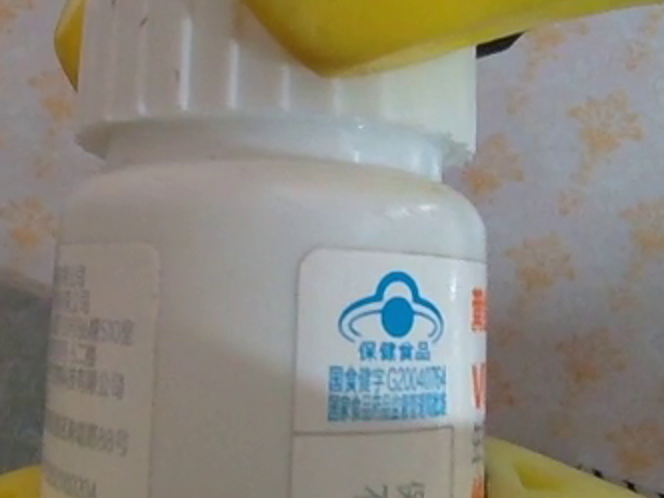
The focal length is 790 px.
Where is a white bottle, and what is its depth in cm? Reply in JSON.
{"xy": [265, 493], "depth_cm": 6.0}
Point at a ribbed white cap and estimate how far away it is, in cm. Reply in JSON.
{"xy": [175, 47], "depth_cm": 6.7}
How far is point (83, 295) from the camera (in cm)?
6.9
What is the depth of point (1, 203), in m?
0.70
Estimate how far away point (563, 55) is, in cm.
60.7
